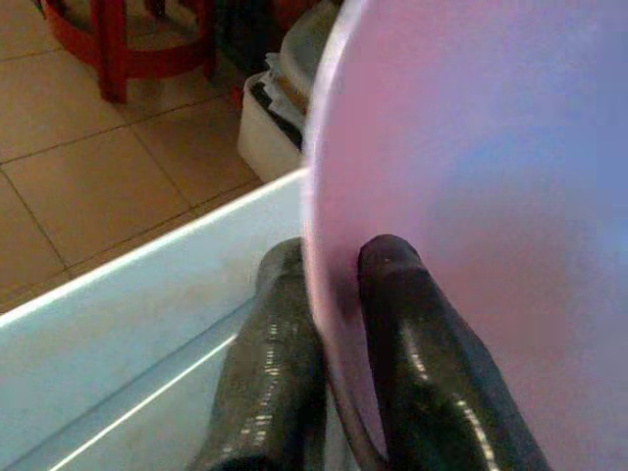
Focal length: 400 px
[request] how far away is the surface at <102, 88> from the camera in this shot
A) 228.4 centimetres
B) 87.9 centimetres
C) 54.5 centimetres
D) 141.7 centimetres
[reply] B
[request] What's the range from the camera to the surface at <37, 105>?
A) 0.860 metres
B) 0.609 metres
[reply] A
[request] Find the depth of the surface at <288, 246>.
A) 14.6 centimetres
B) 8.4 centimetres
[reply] B
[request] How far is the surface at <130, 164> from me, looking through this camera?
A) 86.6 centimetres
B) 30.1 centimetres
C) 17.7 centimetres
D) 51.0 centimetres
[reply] A
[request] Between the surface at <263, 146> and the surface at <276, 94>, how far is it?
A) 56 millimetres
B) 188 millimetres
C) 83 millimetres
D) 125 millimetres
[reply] D
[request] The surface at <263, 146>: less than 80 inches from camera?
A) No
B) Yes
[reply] B
